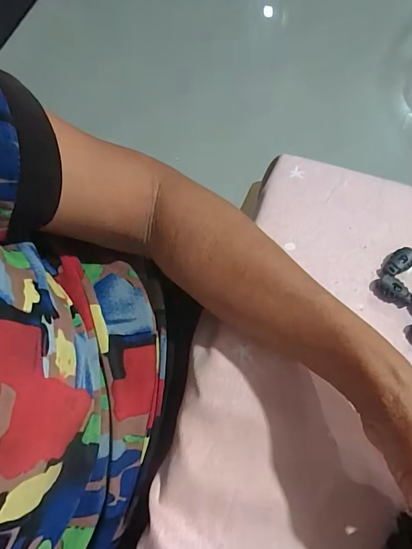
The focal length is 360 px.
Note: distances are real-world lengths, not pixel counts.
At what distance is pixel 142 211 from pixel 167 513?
7.77 inches

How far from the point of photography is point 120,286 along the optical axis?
290 mm

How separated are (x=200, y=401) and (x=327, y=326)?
108mm

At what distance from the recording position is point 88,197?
0.732 feet

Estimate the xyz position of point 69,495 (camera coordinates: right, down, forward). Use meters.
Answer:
(-0.076, 0.126, 0.212)

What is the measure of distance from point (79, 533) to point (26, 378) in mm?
121

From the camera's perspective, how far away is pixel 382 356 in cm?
18.3

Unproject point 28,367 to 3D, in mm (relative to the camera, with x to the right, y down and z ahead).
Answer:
(-83, 44, 178)

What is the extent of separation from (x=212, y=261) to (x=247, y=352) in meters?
0.077

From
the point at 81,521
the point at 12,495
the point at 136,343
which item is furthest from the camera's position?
the point at 136,343

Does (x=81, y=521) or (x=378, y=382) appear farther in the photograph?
(x=81, y=521)

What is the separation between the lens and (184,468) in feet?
0.788

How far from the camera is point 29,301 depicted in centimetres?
19.4

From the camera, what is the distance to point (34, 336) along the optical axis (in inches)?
7.32

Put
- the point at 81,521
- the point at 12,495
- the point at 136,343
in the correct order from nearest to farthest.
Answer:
the point at 12,495 < the point at 81,521 < the point at 136,343

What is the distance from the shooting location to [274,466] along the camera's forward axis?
236mm

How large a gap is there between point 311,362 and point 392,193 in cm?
18.1

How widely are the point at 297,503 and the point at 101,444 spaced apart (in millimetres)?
131

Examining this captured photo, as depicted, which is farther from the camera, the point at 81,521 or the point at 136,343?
the point at 136,343

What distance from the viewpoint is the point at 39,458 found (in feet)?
0.588

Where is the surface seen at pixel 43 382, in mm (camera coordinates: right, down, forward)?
(-78, 53, 184)

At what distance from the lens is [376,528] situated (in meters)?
0.220
